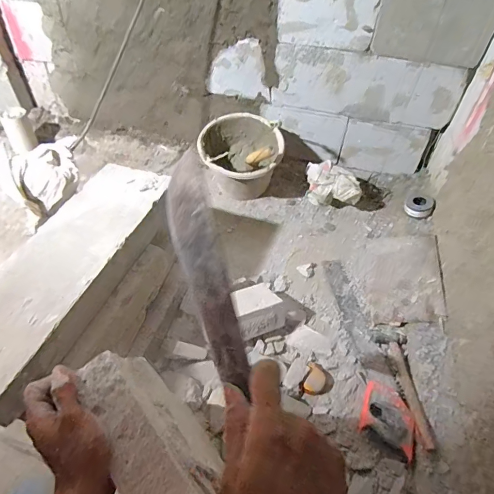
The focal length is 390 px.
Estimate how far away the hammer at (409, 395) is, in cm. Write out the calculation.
Edge pixels: (380, 330), (432, 451)
Actual size across the view ≈ 31.3 cm
Apparent size = √((432 − 380)² + (451 − 330)²) = 132 px
Depth = focal length × actual size ÷ apparent size = 390 × 31.3 ÷ 132 = 92.5 cm
